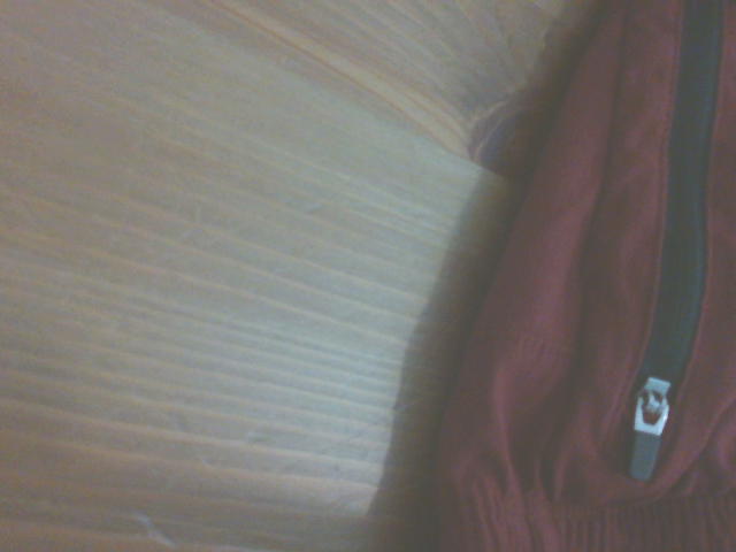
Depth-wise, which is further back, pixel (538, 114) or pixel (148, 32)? pixel (538, 114)
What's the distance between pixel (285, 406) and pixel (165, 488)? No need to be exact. 1 inch
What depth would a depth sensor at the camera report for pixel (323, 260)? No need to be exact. 5 inches
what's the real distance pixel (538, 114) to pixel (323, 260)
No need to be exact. 3 inches
